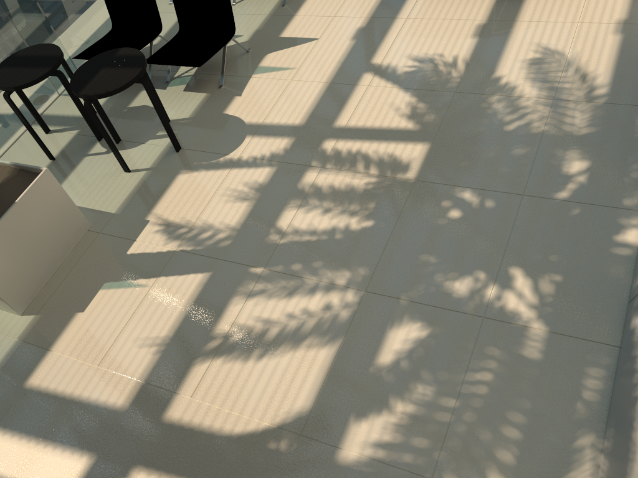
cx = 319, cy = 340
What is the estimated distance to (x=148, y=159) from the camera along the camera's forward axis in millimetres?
5135

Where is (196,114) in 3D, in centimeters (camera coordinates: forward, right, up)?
(538, -121, 224)

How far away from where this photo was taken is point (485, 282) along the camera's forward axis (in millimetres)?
3653

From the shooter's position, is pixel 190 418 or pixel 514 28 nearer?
pixel 190 418

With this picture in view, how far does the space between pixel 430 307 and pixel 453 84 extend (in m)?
2.43

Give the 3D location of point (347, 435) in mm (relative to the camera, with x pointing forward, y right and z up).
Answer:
(3256, 174, -576)

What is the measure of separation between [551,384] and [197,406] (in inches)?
86.8

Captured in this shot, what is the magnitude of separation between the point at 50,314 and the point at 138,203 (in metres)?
1.25

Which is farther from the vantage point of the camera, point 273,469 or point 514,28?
point 514,28

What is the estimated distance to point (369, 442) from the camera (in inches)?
126

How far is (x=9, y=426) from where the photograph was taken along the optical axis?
378 cm

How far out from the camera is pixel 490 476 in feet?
9.74

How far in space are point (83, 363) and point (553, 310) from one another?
3.26 meters

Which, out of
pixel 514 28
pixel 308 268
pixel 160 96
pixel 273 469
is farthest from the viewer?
pixel 160 96

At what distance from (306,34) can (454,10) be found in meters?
1.53

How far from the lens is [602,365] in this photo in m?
3.19

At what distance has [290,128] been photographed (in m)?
4.97

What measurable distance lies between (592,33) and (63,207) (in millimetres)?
4845

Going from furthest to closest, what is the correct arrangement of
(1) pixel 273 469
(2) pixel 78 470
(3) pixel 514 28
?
(3) pixel 514 28 > (2) pixel 78 470 > (1) pixel 273 469

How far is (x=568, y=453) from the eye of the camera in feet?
9.70

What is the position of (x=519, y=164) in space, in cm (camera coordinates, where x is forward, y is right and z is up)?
(418, 155, 135)

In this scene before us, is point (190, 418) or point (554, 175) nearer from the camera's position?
point (190, 418)

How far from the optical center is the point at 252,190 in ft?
15.1
